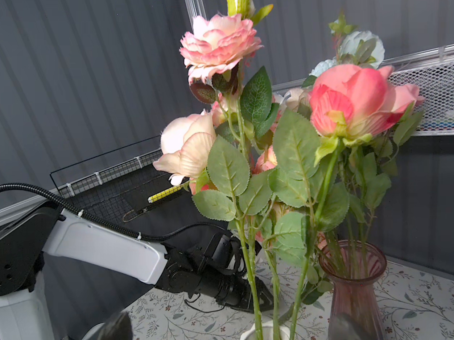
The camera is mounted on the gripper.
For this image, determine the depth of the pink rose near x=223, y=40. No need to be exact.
0.20 m
